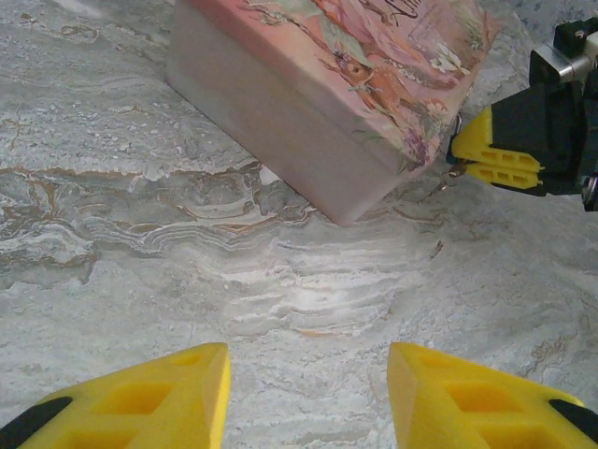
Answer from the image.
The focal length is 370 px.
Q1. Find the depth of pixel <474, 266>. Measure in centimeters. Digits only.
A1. 31.1

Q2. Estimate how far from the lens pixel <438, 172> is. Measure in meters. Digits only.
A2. 0.344

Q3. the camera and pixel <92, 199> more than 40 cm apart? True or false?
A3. false

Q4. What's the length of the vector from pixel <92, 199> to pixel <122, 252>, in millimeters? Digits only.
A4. 35

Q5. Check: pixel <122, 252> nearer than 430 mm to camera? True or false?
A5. true

